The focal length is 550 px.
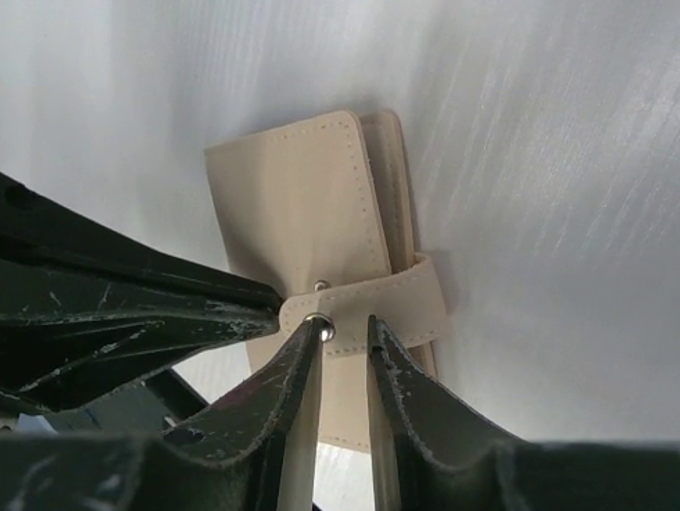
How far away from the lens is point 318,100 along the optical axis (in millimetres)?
170

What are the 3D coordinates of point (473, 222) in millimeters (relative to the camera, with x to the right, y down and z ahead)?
(36, -9, 145)

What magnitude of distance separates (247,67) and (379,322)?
103mm

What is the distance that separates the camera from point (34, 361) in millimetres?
165

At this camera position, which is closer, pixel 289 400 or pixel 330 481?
pixel 289 400

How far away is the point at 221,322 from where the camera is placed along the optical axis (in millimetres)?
170

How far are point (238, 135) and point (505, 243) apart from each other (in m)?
0.107

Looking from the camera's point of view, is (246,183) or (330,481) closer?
(246,183)

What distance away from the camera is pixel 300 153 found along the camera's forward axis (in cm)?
16.1

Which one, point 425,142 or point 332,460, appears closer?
point 425,142

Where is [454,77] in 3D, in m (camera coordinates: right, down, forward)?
(0.030, -0.046, 0.139)

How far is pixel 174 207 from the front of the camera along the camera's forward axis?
23.6cm

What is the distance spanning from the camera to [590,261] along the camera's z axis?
0.128 m

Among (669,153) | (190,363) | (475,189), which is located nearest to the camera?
(669,153)

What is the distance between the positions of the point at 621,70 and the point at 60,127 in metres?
0.270

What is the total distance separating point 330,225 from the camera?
0.161m

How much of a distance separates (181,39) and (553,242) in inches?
6.11

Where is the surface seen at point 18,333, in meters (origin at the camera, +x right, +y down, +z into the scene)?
(-0.095, 0.023, 0.163)

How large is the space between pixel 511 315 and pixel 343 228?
2.09 inches

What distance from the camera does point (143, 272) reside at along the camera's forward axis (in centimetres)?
15.8

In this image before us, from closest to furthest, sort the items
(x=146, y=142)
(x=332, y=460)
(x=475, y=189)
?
(x=475, y=189) → (x=332, y=460) → (x=146, y=142)

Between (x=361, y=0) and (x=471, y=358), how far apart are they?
4.18 inches

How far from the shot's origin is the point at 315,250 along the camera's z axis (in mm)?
168
